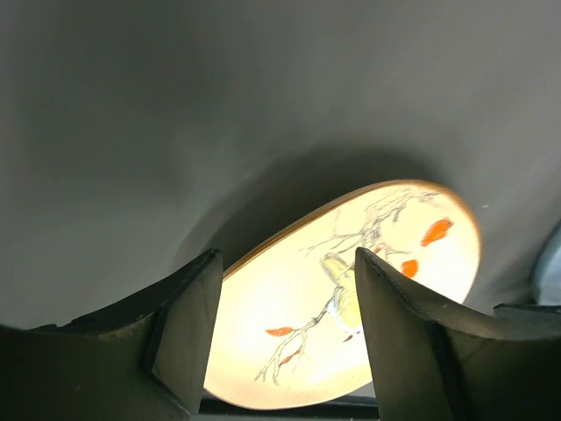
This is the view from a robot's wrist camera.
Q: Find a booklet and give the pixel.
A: Not visible.
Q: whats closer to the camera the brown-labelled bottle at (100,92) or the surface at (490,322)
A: No brown-labelled bottle in view.
Q: Tell me the distance from the viewpoint to the branch at (365,234). Report lengths in mm. No need to be exact. Leave out the unit.
A: 208
